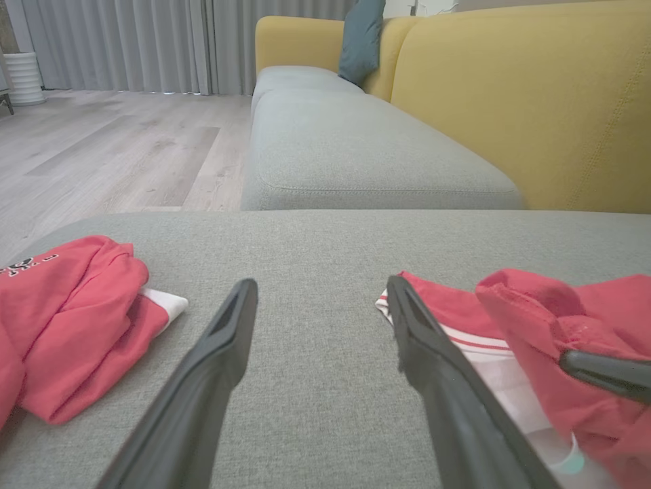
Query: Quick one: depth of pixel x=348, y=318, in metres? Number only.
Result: 0.250
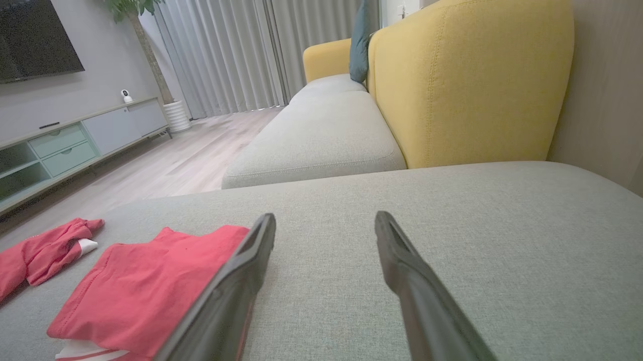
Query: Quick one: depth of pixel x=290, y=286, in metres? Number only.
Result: 0.285
